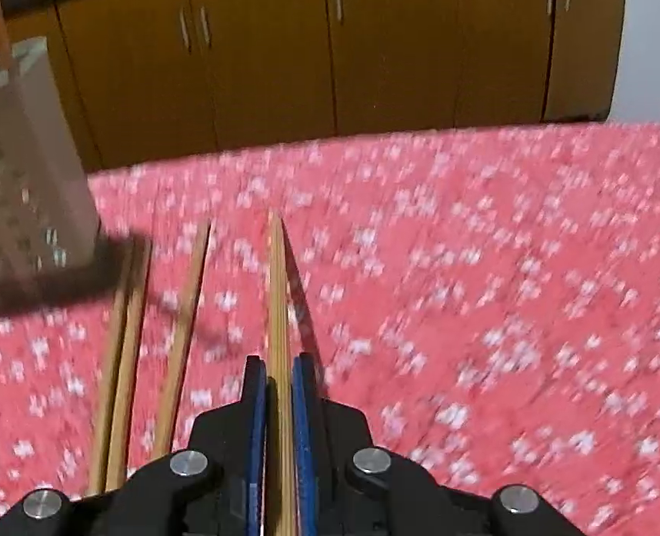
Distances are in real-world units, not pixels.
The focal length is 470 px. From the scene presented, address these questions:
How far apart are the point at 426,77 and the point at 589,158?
117.5 cm

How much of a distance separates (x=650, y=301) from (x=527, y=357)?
0.101 m

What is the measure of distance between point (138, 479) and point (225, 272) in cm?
20.8

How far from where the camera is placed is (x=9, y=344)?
0.233m

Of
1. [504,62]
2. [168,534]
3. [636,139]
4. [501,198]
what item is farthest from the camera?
[504,62]

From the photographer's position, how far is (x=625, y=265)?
0.264 metres

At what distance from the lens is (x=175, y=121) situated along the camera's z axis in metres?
1.334

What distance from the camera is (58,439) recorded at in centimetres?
18.9

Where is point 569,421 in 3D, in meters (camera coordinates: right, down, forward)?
(0.111, 0.070, 0.190)

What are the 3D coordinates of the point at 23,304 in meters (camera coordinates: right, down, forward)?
(-0.193, 0.025, 0.255)

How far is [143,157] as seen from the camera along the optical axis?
1386 mm

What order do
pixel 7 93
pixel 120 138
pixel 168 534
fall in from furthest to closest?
pixel 120 138 → pixel 7 93 → pixel 168 534

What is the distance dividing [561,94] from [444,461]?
1758mm

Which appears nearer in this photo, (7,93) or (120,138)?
(7,93)

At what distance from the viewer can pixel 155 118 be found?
131.1 cm

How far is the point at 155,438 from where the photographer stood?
0.192 m

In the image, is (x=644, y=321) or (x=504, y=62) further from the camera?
(x=504, y=62)

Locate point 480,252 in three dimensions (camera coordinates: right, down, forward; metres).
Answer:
(0.092, -0.009, 0.280)

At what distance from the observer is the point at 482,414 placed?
19.8cm

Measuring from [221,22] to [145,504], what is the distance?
1344 mm

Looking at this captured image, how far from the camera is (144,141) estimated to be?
1349mm

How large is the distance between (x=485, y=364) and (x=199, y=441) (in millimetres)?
166

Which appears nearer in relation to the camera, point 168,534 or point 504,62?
point 168,534
